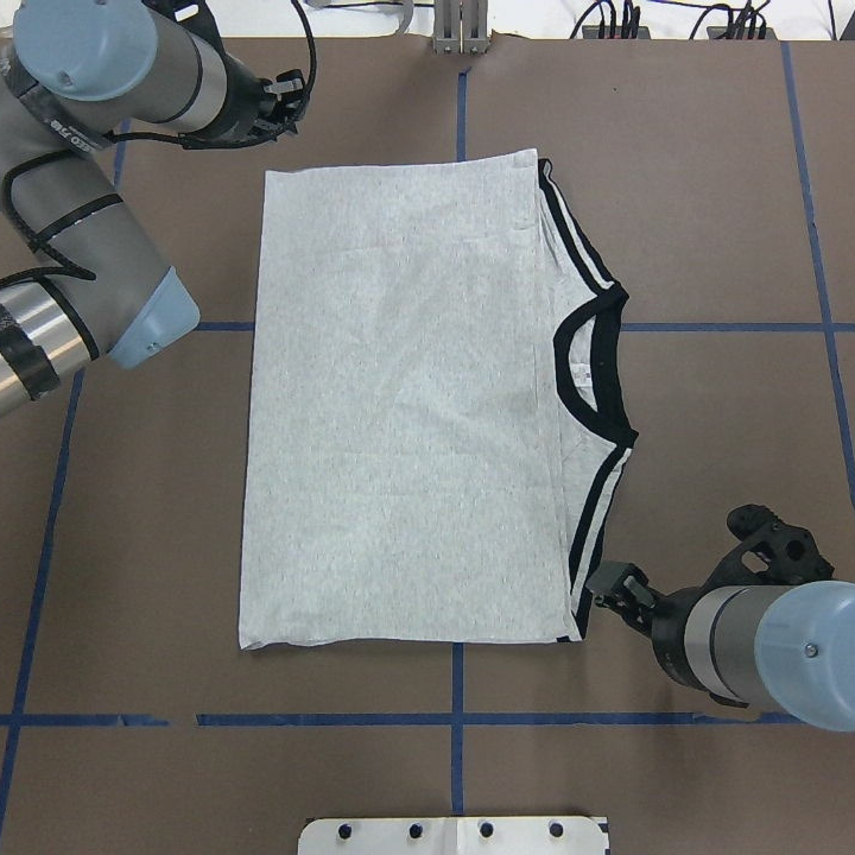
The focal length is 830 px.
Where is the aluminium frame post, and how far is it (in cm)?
(460, 26), 99.1 cm
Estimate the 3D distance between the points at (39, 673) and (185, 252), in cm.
46.0
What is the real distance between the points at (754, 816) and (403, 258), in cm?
65.2
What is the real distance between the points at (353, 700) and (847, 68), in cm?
93.8
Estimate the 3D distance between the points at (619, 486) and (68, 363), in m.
0.509
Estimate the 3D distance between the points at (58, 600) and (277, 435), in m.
0.256
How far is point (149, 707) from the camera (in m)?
0.760
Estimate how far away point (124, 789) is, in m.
0.733
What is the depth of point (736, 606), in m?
0.516
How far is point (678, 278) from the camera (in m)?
0.926
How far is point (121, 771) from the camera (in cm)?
73.8
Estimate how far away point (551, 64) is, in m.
1.028
